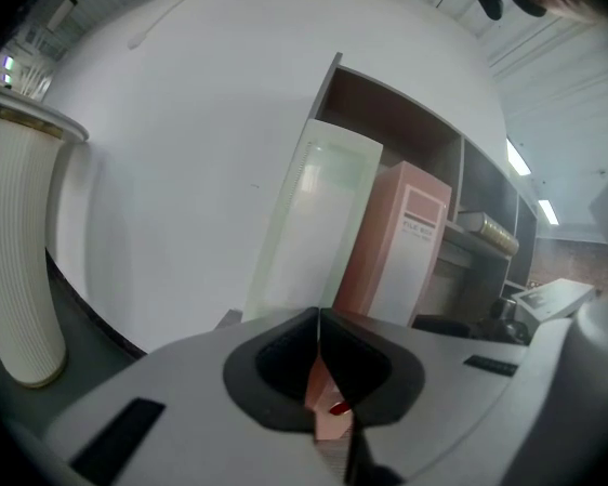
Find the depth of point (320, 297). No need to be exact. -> Point (320, 297) sits about 11 centimetres away.
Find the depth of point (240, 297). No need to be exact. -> Point (240, 297) sits about 39 centimetres away.
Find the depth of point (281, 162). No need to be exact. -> Point (281, 162) sits about 36 centimetres away.
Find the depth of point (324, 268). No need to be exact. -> Point (324, 268) sits about 10 centimetres away.
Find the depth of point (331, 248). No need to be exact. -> Point (331, 248) sits about 10 centimetres away.
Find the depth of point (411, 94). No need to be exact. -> Point (411, 94) sits about 33 centimetres away.
